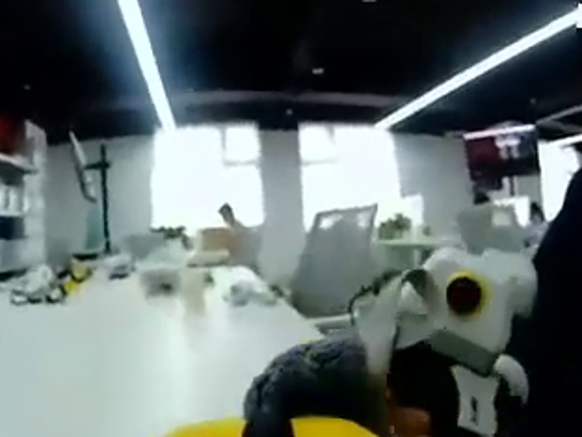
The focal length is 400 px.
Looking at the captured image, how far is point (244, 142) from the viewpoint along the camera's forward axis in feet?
19.809

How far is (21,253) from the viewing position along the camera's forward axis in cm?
366.0

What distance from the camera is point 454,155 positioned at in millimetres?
6336

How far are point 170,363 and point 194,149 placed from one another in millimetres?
5718

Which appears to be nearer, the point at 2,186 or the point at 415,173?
the point at 2,186

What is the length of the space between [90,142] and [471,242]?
5.656 meters

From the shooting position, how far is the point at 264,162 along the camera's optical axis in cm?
607.1

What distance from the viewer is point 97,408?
13.64 inches

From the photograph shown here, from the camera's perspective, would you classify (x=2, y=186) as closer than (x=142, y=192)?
Yes

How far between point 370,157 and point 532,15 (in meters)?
3.692

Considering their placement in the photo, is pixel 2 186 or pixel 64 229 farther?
pixel 64 229

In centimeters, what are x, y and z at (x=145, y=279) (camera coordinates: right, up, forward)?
(-43.5, -18.3, 112.0)

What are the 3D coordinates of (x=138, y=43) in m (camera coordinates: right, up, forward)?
(-1.285, 1.531, 2.995)

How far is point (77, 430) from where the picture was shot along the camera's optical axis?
0.955 ft

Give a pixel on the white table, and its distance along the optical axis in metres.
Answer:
(30,370), 0.429 metres

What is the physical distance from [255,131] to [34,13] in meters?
3.985

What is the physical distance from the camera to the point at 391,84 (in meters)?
4.865

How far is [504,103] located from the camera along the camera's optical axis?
5.328 metres
